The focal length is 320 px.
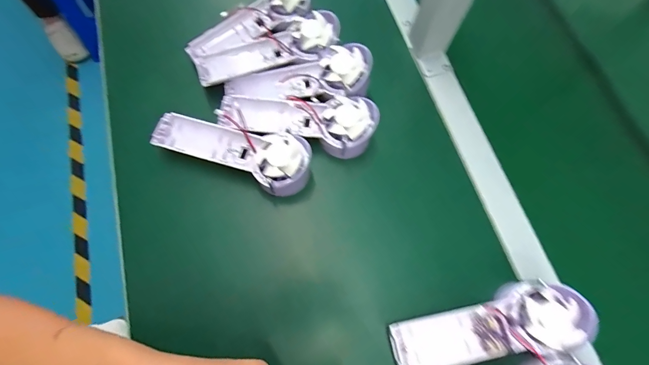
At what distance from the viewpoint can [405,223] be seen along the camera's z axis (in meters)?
0.512

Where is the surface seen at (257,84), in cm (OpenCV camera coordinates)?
(-8.2, -11.9, 39.2)

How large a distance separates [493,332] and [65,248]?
1.281 metres

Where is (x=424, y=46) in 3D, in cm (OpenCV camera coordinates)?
(13.1, -17.8, 41.9)

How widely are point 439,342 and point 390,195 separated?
0.814 ft

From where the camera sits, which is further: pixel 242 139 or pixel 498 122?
pixel 498 122

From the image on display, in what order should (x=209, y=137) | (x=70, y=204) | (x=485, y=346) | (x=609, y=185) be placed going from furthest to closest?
(x=70, y=204)
(x=609, y=185)
(x=209, y=137)
(x=485, y=346)

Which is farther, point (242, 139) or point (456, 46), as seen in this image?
point (456, 46)

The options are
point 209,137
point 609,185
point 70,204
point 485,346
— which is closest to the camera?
point 485,346

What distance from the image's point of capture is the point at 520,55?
45.5cm

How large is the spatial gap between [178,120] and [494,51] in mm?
433

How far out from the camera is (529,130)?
0.480 meters

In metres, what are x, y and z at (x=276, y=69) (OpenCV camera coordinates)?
(-0.058, -0.138, 0.391)

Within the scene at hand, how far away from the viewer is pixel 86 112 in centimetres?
127.3

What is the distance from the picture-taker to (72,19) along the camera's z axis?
3.949 ft

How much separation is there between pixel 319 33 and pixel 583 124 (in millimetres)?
390

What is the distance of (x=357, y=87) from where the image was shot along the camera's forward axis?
369 millimetres

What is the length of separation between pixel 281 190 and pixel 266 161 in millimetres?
39

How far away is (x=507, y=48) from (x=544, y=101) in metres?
0.095

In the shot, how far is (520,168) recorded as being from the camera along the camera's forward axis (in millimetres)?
496

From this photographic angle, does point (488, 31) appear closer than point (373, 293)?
Yes

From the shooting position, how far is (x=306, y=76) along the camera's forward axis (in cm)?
39.4

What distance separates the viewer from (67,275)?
42.63 inches
